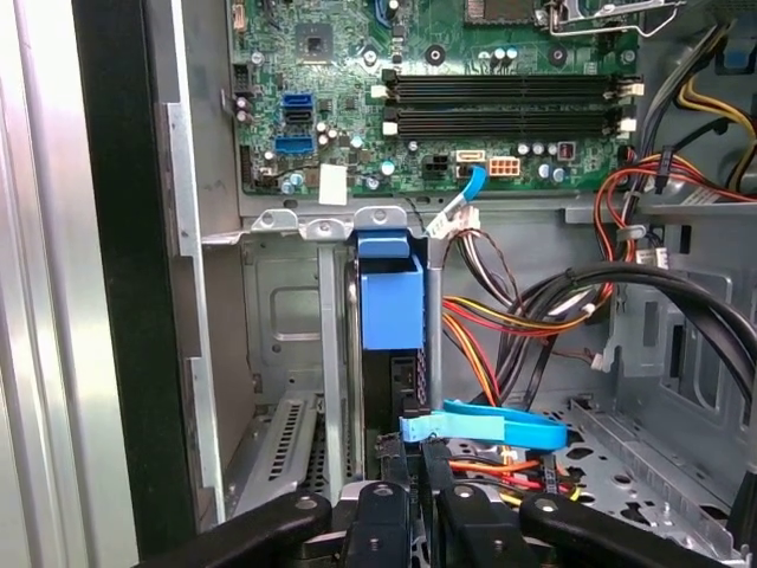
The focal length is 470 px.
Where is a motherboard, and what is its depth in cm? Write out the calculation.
Location: (385, 97)
Edge pixels: (233, 98), (633, 98)
Size in the image = 633 − 233 = 400 px
Real size ≈ 24.0 cm
Distance from the camera = focal length × real size / size in the image = 470 × 24.0 / 400 = 28.2 cm
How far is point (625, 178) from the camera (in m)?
0.298
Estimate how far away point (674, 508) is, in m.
0.217
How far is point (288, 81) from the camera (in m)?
0.280
